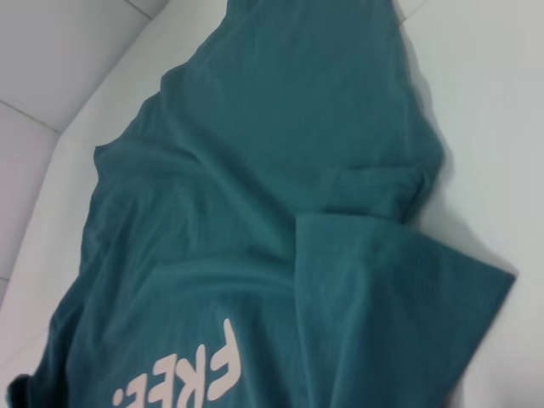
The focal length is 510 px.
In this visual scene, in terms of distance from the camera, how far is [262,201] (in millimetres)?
372

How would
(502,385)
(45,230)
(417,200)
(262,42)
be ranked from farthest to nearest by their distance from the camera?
1. (45,230)
2. (262,42)
3. (417,200)
4. (502,385)

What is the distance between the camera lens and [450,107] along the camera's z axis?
0.281 m

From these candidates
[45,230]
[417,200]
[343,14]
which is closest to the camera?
[417,200]

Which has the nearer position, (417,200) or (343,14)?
(417,200)

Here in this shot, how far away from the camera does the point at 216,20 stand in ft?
2.218

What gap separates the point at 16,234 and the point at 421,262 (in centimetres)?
98.0

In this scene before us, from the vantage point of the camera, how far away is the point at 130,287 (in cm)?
50.2

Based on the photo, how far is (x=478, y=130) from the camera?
0.259 metres

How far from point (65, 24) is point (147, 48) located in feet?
0.655

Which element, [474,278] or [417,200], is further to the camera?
[417,200]

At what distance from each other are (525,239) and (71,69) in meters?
1.023

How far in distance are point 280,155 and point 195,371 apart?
0.165 metres

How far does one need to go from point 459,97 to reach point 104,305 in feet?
1.306

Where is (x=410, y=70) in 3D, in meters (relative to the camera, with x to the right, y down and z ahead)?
(0.083, -0.085, 0.323)

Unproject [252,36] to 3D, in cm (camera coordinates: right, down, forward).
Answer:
(-2.5, -17.2, 52.6)

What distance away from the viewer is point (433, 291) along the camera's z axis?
22.4 centimetres

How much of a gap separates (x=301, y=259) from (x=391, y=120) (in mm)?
101

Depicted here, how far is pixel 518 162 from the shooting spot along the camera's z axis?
0.765ft

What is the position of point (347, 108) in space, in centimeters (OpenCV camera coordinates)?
(4.8, -6.7, 35.0)

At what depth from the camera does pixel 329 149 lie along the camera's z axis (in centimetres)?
34.4

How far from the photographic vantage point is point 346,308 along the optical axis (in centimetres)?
24.4

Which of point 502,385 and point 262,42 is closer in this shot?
point 502,385
